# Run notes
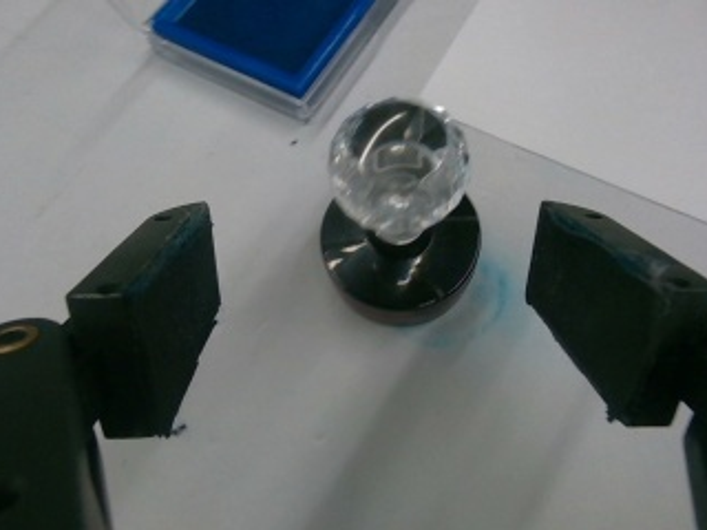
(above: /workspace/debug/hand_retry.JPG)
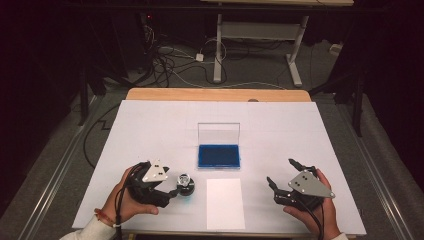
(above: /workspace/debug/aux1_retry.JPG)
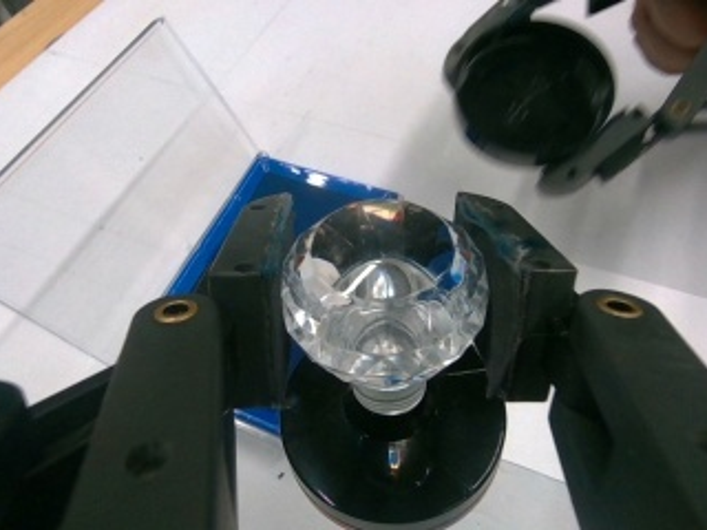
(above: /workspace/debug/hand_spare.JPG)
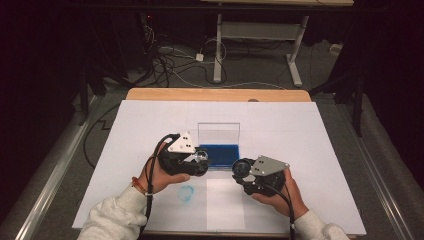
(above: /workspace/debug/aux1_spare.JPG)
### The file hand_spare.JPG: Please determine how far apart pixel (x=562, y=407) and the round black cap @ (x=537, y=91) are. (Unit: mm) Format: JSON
{"estimate_mm": 123}

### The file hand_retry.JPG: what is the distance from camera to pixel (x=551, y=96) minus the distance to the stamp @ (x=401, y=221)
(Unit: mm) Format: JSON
{"estimate_mm": 76}

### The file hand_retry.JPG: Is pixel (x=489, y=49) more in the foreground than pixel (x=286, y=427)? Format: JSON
{"estimate": false}

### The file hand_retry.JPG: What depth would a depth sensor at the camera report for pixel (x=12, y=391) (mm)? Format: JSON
{"estimate_mm": 62}

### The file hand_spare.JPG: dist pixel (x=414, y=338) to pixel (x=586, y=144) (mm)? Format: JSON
{"estimate_mm": 113}

